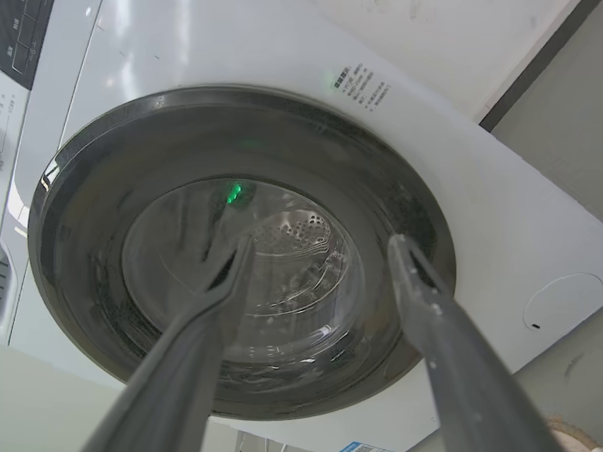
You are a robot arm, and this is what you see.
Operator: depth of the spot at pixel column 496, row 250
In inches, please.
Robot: 16.9
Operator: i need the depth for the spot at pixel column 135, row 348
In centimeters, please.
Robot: 48.7
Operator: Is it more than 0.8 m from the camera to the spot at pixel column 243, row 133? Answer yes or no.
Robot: no
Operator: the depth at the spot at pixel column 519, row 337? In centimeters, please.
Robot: 51.3
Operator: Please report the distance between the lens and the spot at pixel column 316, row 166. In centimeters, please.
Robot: 33.7
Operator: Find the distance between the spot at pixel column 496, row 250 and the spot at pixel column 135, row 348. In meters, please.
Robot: 0.507
